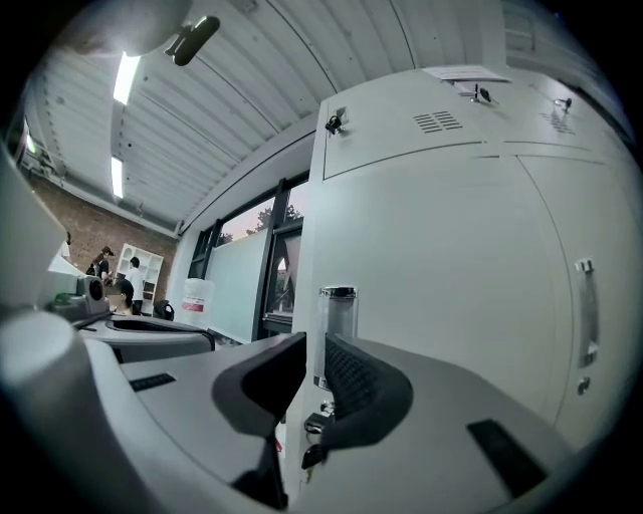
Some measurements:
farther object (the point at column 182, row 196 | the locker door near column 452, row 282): The point at column 182, row 196.
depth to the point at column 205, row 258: 86 in.
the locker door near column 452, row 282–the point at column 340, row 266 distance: 5 in.
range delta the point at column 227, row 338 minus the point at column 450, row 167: 52 in.
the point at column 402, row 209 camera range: 6 in.
